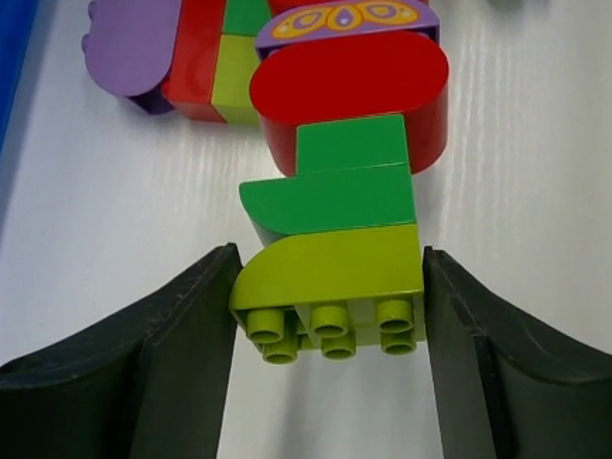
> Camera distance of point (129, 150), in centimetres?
I'd say 27cm.
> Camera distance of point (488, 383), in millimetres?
The camera is 80mm from point (488, 383).
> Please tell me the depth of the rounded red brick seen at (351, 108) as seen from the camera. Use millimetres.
Roughly 161mm from the viewpoint.
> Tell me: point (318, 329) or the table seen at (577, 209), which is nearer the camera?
Point (318, 329) sits closer.
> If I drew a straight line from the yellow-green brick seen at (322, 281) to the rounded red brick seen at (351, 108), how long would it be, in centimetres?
6cm or so.
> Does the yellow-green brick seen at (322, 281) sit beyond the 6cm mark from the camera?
Yep
